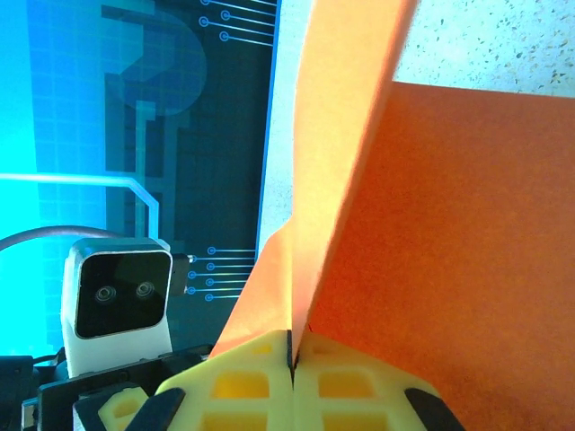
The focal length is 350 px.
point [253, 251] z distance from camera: 78.2 cm
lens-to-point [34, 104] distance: 60.0 cm
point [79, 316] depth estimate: 15.9 cm
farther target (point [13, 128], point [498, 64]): point [13, 128]
